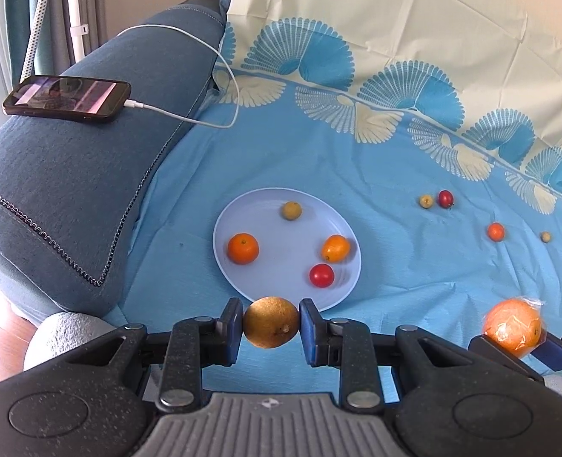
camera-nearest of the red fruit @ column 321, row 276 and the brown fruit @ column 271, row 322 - the brown fruit
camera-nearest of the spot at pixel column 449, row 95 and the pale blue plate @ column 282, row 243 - the pale blue plate @ column 282, row 243
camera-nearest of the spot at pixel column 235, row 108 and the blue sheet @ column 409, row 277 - the blue sheet @ column 409, row 277
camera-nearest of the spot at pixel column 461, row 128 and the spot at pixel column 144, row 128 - the spot at pixel column 144, row 128
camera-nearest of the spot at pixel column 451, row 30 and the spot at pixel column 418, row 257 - the spot at pixel column 418, row 257
